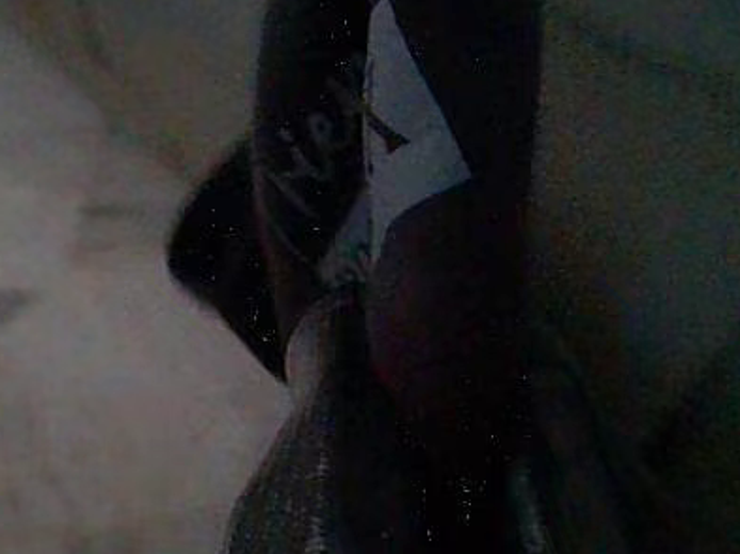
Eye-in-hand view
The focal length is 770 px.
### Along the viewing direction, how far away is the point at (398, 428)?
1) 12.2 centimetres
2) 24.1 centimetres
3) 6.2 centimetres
3

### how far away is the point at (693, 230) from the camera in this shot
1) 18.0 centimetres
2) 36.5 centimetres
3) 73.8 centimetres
2

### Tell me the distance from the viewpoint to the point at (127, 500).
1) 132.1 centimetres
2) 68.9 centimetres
2

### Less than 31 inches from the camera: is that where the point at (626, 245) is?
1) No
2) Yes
2

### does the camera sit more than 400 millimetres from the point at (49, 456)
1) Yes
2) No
1

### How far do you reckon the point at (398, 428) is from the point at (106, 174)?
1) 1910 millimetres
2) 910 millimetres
2

